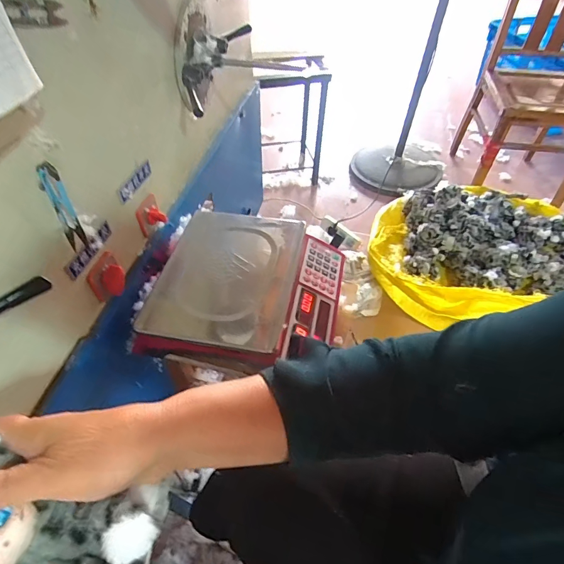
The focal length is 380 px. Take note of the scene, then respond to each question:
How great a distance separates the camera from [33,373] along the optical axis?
18.75 inches

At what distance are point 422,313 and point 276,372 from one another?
100.1cm

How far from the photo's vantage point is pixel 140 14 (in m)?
0.564

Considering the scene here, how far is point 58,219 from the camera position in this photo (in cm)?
46.9

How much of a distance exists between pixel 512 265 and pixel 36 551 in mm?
1426

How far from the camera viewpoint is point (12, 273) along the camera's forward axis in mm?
419

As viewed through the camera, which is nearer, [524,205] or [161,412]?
[161,412]

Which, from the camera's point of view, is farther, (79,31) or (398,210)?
(398,210)

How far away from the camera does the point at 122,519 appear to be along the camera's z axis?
0.215 m

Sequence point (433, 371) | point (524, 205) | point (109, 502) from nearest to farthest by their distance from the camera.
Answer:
point (109, 502), point (433, 371), point (524, 205)

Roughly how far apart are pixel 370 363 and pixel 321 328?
1.142 feet

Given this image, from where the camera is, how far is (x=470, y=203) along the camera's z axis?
1446 mm

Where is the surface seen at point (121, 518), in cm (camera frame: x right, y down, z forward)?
(-9.0, 13.3, 21.5)

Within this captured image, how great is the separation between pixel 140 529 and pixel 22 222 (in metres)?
0.363

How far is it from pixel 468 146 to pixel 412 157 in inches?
19.94

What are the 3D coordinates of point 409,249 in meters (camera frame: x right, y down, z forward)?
(0.466, -0.120, 1.396)

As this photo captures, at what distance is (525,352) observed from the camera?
0.815 ft

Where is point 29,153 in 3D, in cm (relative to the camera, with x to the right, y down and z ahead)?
(-27.5, -14.0, 41.7)

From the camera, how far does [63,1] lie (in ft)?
1.391

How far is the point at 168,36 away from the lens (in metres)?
0.646

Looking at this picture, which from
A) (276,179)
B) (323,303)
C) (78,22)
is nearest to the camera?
(78,22)

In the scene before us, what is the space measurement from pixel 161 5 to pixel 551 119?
1.426 m

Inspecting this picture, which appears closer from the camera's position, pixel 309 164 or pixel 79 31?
pixel 79 31
